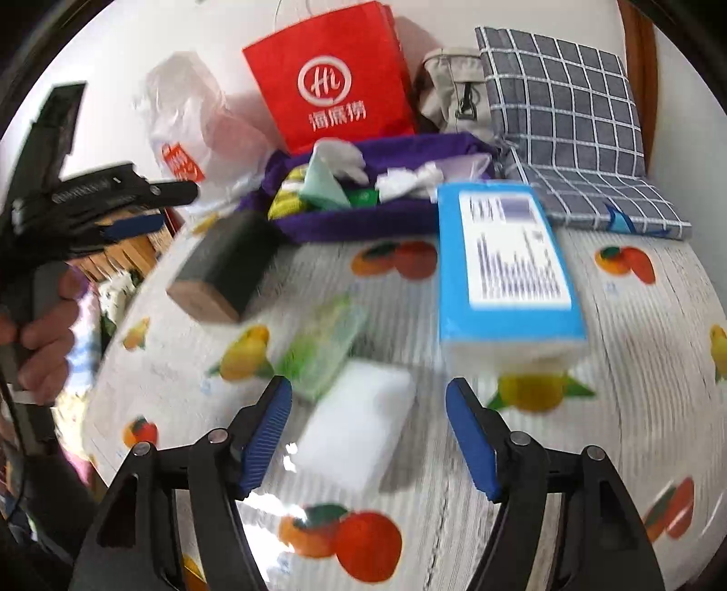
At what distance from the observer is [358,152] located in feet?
1.09

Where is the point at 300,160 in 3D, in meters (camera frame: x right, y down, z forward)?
(-0.121, -0.260, 0.431)

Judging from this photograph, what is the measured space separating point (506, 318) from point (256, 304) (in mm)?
241

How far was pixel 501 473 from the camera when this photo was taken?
0.204ft

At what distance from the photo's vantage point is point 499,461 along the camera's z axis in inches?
2.57

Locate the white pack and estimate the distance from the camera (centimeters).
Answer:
[359, 428], 14.6 centimeters

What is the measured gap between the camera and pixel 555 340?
0.417 feet

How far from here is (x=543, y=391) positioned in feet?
0.52

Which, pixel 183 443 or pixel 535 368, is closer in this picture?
pixel 535 368

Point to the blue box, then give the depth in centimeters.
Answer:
[503, 268], 15.7 centimeters

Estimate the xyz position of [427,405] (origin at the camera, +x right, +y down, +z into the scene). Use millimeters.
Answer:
(39, 65, 178)

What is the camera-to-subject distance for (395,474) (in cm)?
15.6

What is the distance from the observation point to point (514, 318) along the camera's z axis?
0.14m

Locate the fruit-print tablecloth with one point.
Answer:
[636, 364]

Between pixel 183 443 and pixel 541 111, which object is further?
pixel 541 111

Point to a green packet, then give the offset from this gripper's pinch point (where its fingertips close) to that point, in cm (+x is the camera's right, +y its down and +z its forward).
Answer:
(325, 344), offset (-2.8, -1.4, 4.5)

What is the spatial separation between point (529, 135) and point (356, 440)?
0.39 meters

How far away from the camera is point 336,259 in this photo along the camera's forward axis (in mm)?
289

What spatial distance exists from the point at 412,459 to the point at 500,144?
363 millimetres

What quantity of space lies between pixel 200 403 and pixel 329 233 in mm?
219

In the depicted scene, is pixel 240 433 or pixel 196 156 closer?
pixel 240 433
